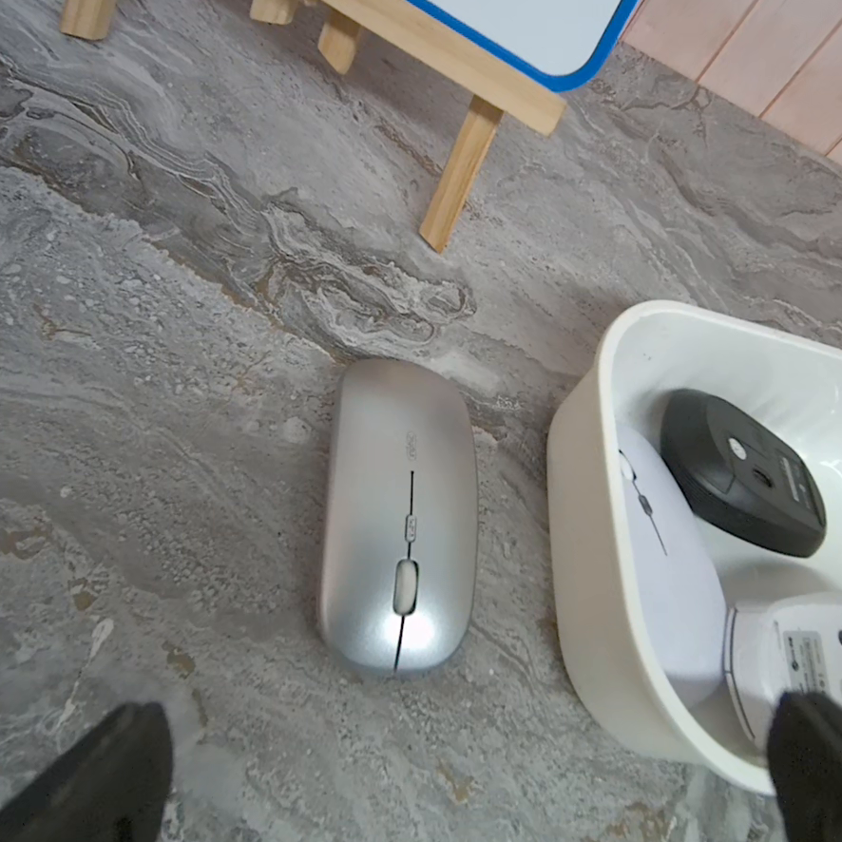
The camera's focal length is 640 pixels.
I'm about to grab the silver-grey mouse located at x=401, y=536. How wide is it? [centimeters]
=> Something like 5.3 centimeters.
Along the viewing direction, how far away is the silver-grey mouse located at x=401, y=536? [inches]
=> The depth is 8.5 inches.
